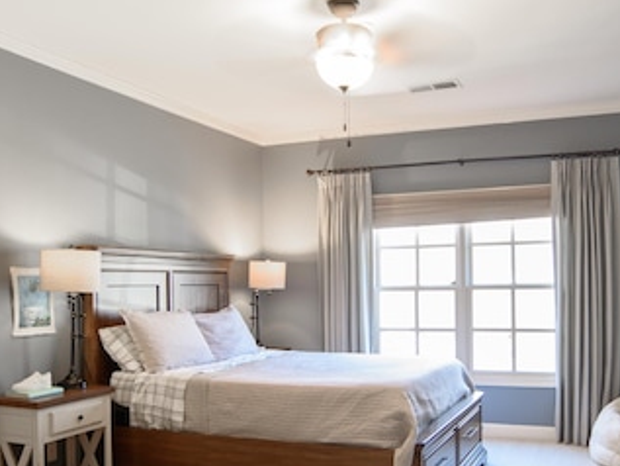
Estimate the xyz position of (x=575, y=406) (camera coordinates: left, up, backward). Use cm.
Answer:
(-201, -131, -504)

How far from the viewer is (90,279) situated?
3.83 metres

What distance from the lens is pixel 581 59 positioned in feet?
13.6

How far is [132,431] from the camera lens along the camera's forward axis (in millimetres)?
4073

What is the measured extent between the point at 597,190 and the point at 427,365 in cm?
202

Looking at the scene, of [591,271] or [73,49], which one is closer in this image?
[73,49]

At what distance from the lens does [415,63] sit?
431cm

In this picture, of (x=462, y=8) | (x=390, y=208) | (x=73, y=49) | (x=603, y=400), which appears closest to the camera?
(x=462, y=8)

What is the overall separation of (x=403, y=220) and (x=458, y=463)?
7.62 ft

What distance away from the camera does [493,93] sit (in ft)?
16.1

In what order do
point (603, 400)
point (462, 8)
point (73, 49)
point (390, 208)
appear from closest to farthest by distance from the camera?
point (462, 8) < point (73, 49) < point (603, 400) < point (390, 208)

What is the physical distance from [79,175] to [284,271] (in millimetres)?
2054

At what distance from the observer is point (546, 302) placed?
540cm

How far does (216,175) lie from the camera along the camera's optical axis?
5787 millimetres

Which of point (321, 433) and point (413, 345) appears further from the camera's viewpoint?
point (413, 345)

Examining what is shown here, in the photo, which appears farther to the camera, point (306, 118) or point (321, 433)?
point (306, 118)

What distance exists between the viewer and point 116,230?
15.3 feet

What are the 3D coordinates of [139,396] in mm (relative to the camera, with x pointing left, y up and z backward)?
(974, -948, -4062)

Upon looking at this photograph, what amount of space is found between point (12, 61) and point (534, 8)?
280 cm

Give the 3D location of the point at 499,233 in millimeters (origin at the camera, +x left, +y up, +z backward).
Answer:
(-1558, -10, -5590)

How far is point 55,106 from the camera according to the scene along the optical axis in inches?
168

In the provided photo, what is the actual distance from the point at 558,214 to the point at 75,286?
3.49m

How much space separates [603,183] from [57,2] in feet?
12.6
